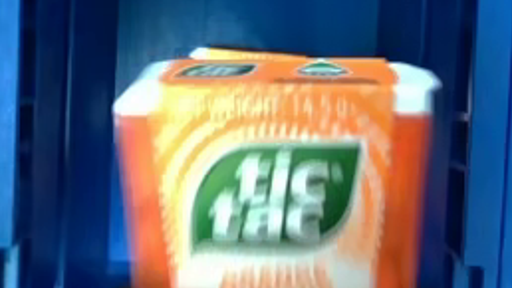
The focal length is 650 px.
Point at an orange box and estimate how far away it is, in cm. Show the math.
Location: (270, 145)
Opposite edges: (133, 251), (415, 251)
Span in the image = 415 − 133 = 282 px
Actual span ≈ 3.6 cm
Distance from the camera = focal length × actual span / span in the image = 650 × 3.6 / 282 = 8.3 cm
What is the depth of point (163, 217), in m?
0.08
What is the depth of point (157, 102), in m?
0.08
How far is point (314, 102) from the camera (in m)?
0.08
